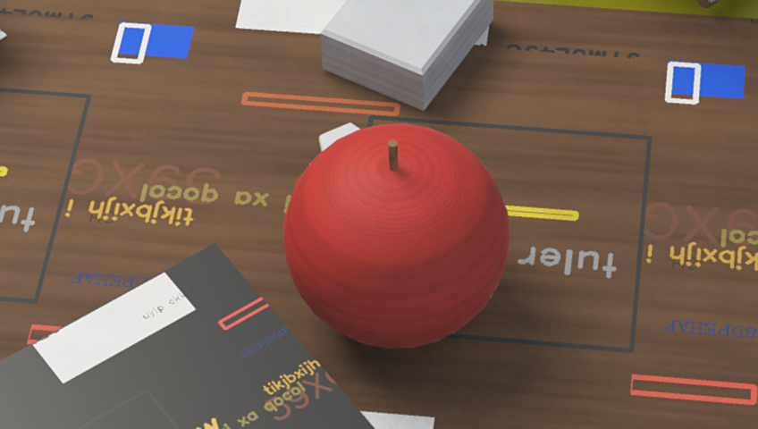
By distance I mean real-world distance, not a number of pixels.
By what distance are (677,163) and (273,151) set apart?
12.1 cm

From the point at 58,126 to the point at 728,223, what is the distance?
0.672ft

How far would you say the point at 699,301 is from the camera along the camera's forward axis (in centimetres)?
77.8

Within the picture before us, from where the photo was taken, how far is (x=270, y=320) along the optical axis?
2.443ft

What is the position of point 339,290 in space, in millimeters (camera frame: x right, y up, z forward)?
(-11, -20, 737)

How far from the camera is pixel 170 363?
73.6 cm

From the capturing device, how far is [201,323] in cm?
74.5

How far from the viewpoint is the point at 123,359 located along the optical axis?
2.420 ft

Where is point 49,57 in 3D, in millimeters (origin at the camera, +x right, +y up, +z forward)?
(-103, 49, 847)

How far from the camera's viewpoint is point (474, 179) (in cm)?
74.3

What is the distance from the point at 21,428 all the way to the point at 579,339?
0.16 m

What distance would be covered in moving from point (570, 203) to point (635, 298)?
0.04 m

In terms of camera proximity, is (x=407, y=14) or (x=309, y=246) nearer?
(x=309, y=246)

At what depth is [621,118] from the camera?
2.702 ft

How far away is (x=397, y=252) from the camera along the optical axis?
28.69 inches

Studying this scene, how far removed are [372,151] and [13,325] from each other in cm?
12.0

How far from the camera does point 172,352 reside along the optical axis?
73.9 centimetres

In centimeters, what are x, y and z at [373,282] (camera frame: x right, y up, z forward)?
(-0.2, -1.8, 73.2)

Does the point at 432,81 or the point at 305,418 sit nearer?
the point at 305,418

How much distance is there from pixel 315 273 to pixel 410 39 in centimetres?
11.0
